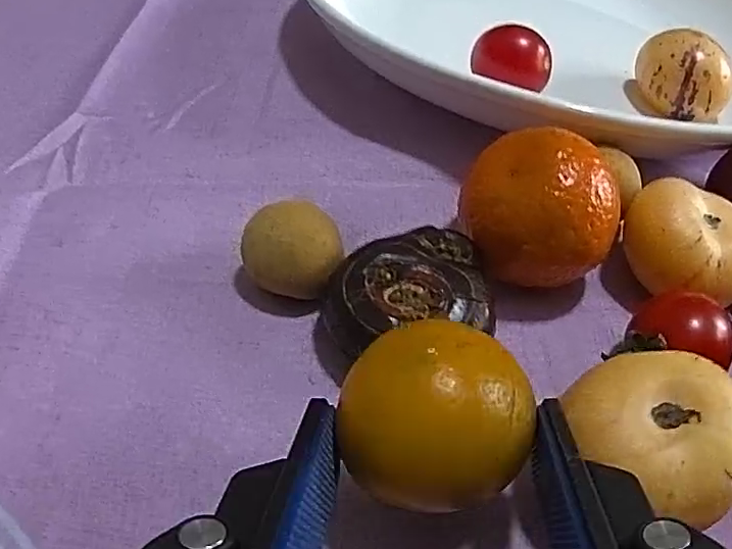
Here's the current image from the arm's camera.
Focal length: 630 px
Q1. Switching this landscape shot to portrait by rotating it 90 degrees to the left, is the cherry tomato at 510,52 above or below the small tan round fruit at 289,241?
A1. Above.

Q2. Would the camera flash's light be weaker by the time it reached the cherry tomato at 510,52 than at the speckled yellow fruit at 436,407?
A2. Yes.

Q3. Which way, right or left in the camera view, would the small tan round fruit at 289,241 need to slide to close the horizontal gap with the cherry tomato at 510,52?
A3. Right.

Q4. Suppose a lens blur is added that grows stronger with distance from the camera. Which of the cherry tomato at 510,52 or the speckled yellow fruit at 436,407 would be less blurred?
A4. The speckled yellow fruit.

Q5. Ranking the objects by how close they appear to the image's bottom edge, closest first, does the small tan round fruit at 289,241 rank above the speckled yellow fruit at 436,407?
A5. No.

